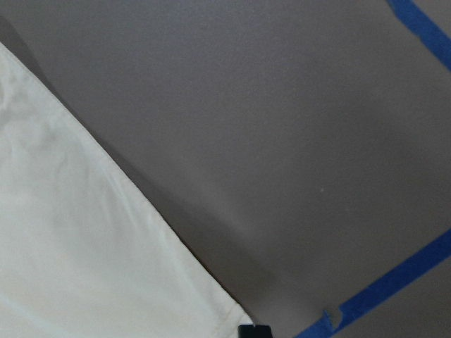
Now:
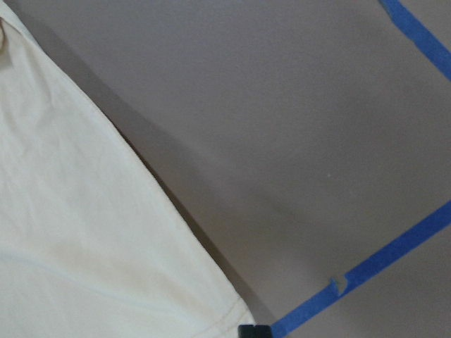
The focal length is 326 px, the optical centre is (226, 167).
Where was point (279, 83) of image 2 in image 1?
[266, 83]
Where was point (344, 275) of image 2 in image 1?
[339, 307]
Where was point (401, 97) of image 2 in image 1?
[405, 101]
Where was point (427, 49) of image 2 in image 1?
[435, 46]
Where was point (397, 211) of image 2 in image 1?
[401, 233]
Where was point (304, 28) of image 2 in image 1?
[294, 22]
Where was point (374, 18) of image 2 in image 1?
[374, 11]
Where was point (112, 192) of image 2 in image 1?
[76, 205]
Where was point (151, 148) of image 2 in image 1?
[122, 155]
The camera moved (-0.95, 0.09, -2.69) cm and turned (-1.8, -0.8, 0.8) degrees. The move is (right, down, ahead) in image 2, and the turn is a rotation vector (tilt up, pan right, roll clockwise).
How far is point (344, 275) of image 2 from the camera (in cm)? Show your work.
Match in image 1: (339, 307)
Lens distortion: small
Without the rotation = (339, 307) rotated by (1.8, 0.8, -0.8) degrees = (345, 294)
Shift in y = 294 - 275 = 19 px
Pixels from centre = 294 - 167 = 127 px
Depth = (focal length · move down - pixels from centre · move ahead) / shift = (326 · 0.09 - 127 · (-2.69)) / 19 = (29.34 - (-341.63)) / 19 = 370.97 / 19 = 19.5 cm
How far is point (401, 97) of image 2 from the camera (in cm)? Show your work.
Match in image 1: (405, 101)
Lens distortion: small
Without the rotation = (405, 101) rotated by (1.8, 0.8, -0.8) degrees = (411, 87)
Shift in x = 411 - 401 = 10 px
Pixels from centre = 411 - 226 = 185 px
Depth = (focal length · move right - pixels from centre · move ahead) / shift = (326 · (-0.95) - 185 · (-2.69)) / 10 = (-309.7 - (-497.65)) / 10 = 187.95 / 10 = 18.8 cm
